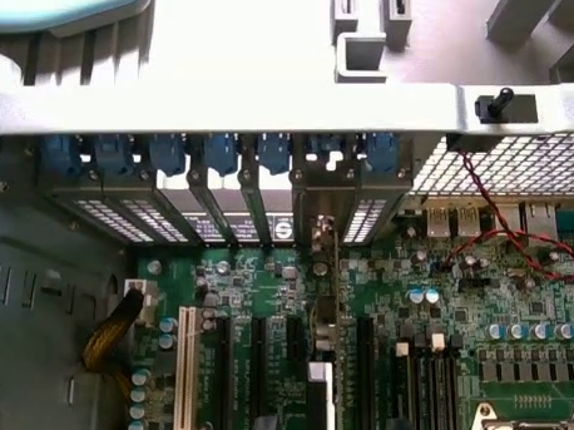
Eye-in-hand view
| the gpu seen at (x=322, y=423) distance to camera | 20.1 cm |
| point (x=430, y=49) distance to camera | 35.1 cm |
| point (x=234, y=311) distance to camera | 29.2 cm |
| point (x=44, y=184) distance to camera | 19.8 cm |
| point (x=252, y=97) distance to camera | 16.0 cm |
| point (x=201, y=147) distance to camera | 19.8 cm |
